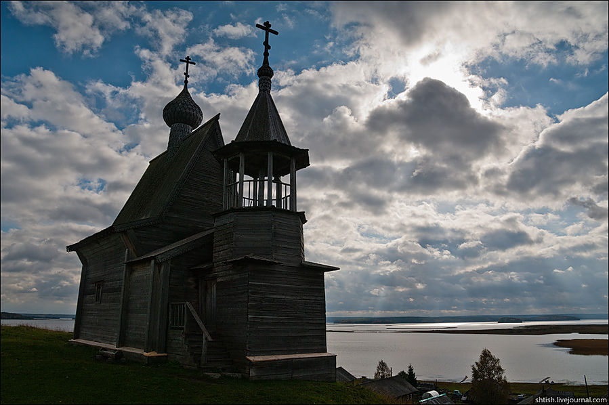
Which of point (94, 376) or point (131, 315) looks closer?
point (94, 376)

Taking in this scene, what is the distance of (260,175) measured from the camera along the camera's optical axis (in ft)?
64.2

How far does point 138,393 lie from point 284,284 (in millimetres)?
6468

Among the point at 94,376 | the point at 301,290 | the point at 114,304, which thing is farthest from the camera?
the point at 114,304

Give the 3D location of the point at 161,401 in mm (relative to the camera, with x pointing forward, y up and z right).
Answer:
(11938, -5627, -4032)

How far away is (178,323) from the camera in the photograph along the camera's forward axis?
17.4 meters

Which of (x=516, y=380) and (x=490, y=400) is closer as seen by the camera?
(x=490, y=400)

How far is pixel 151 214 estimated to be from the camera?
2275cm

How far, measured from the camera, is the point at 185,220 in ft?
74.7

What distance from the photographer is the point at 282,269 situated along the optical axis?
671 inches

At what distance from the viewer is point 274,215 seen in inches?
688

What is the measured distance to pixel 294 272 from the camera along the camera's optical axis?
1742 cm

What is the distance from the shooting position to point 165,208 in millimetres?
21984

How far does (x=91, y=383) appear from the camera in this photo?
45.4 feet

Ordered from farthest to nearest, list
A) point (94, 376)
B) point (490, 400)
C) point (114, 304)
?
1. point (490, 400)
2. point (114, 304)
3. point (94, 376)

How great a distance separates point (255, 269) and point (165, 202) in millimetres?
8245

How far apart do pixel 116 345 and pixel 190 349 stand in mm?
6019

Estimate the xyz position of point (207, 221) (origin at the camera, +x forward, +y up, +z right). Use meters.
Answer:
(23.56, -1.07, -5.39)

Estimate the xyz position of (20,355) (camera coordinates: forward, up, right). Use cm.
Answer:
(1862, -672, -1249)

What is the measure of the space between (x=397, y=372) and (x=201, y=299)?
57.0 meters

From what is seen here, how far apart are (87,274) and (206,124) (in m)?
11.9

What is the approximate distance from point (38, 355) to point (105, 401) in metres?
9.59

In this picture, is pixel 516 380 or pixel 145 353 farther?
pixel 516 380
